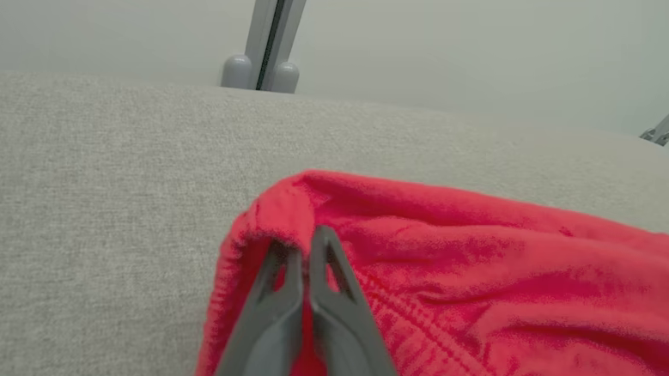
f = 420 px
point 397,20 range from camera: 0.645m
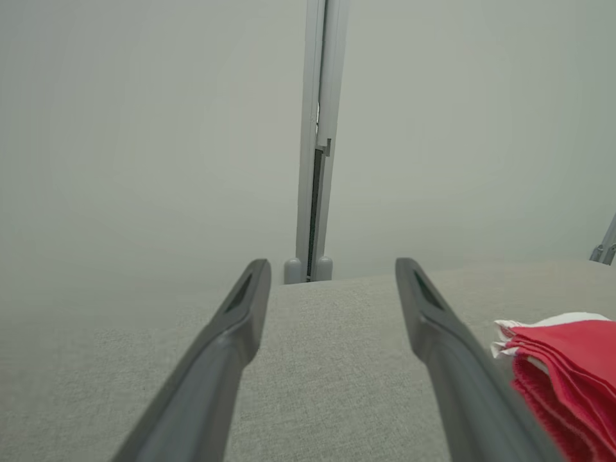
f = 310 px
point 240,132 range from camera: 0.589m
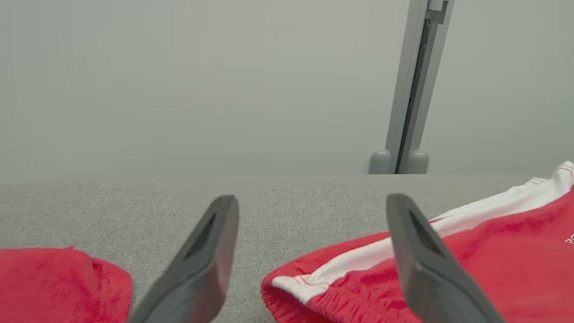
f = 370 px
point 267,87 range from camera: 0.641m
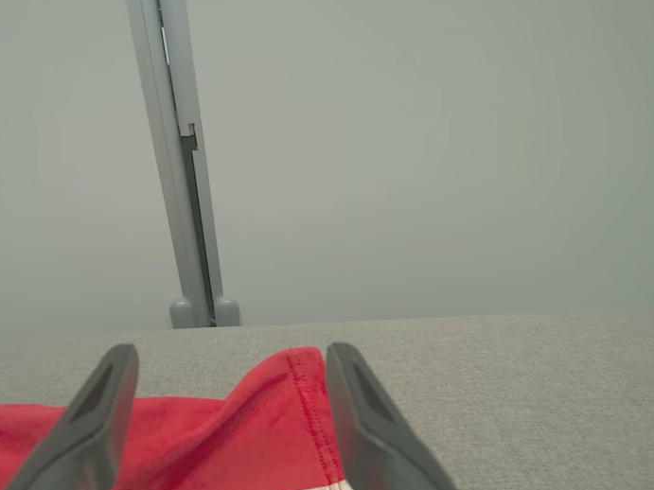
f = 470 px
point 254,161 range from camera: 0.653m
